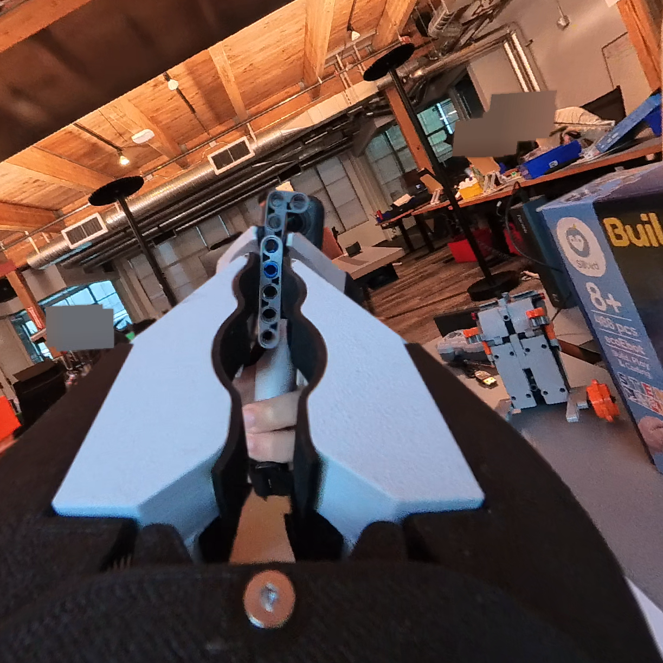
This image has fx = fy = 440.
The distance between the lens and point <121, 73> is 250.2 centimeters.
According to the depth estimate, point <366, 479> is 7.0 centimeters from the camera.
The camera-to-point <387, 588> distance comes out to 5.5 centimeters.
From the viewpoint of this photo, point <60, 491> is 6.3 centimeters away.
